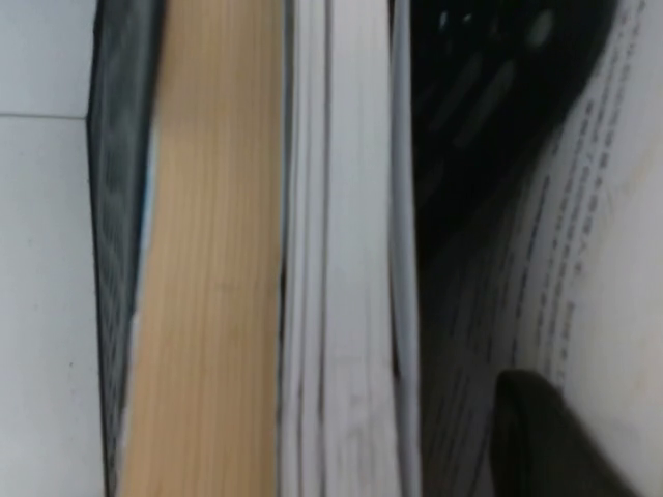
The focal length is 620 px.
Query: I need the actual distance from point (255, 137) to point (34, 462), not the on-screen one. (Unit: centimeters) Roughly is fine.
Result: A string stretched from point (255, 137) to point (34, 462) would measure 25 cm.
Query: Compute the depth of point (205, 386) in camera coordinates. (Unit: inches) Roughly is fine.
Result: The z-distance from the camera to point (205, 386) is 5 in.
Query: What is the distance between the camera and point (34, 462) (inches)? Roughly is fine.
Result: Measured from the camera, point (34, 462) is 12 in away.
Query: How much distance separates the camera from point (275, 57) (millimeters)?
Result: Looking through the camera, point (275, 57) is about 141 mm away.
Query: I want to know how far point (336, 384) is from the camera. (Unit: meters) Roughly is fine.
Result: Point (336, 384) lies at roughly 0.12 m from the camera.
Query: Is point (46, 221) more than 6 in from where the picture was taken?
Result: yep
